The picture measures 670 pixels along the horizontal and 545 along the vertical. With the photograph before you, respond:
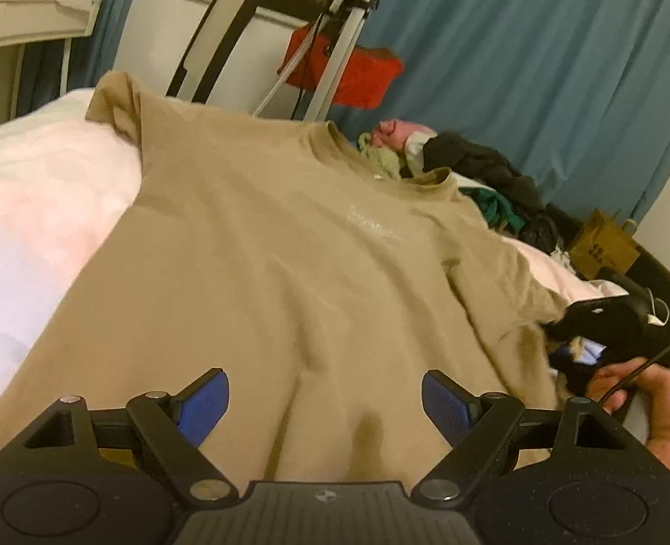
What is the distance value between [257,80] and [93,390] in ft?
5.501

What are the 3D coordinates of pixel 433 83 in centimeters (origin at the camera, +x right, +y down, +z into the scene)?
(41.6, -79.7, 148.6)

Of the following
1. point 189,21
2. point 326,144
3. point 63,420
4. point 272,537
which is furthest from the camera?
point 189,21

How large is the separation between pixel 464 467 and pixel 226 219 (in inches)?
10.54

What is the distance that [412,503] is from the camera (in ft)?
0.188

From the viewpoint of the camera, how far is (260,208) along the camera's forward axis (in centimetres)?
32.8

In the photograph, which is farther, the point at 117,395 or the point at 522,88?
the point at 522,88

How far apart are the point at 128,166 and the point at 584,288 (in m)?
0.745

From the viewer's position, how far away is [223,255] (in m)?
0.264

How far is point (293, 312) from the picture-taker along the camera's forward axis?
9.59 inches

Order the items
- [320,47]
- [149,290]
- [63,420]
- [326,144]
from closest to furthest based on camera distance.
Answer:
[63,420]
[149,290]
[326,144]
[320,47]

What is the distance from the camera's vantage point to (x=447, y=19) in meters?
1.338

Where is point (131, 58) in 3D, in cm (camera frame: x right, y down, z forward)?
(-97.0, -103.5, 150.1)

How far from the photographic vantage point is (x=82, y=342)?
163 mm

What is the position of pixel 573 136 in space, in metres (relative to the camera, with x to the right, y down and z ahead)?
(1.093, -0.626, 1.489)

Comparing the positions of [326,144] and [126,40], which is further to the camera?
[126,40]

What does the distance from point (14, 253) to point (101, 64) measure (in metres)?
1.773

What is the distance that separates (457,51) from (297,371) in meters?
1.644

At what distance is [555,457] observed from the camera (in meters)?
0.063

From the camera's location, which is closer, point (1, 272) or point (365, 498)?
point (365, 498)

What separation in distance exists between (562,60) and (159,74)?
1838 mm

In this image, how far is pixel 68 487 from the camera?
5.0cm

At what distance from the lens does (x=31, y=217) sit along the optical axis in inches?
8.14
